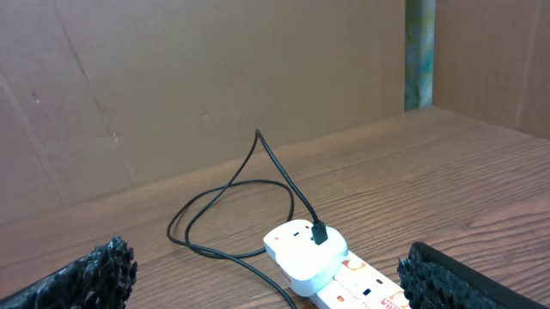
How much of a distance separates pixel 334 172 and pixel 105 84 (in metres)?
0.472

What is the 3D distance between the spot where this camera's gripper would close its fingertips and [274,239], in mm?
256

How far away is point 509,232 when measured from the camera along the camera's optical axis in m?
0.314

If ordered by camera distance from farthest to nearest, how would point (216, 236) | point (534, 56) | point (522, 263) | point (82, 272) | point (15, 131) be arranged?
point (15, 131) > point (534, 56) > point (216, 236) > point (522, 263) > point (82, 272)

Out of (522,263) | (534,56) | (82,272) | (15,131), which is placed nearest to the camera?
(82,272)

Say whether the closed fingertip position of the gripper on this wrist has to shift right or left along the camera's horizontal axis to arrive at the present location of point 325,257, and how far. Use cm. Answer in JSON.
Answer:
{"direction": "right", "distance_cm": 5.1}

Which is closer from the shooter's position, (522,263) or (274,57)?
(522,263)

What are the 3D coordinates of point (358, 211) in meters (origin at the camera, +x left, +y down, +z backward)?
(-0.124, 0.084, -0.401)

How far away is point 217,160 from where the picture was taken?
0.636 m

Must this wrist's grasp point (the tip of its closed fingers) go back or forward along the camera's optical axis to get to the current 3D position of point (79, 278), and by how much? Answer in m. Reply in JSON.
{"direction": "back", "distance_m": 0.026}

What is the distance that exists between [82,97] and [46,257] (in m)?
0.292

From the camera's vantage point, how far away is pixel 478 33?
0.525 meters

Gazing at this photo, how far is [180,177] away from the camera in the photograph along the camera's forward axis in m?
0.630

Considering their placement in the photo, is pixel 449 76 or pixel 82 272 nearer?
pixel 82 272

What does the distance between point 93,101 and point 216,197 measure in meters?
0.310

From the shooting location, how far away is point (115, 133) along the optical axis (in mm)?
571

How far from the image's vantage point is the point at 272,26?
568mm

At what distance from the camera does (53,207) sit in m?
0.592

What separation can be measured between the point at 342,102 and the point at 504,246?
0.429m

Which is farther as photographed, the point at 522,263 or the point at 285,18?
the point at 285,18

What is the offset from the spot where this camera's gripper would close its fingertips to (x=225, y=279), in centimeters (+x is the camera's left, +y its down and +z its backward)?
(5.7, 11.9, -24.4)

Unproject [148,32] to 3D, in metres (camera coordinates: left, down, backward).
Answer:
(0.235, -0.230, -0.524)

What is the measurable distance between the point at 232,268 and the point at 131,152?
0.374 m

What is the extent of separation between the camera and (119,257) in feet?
0.279

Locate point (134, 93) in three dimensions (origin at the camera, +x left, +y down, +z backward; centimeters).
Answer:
(27.6, -11.9, -55.5)

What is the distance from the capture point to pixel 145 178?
61.4cm

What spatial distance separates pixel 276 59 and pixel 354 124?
24.8cm
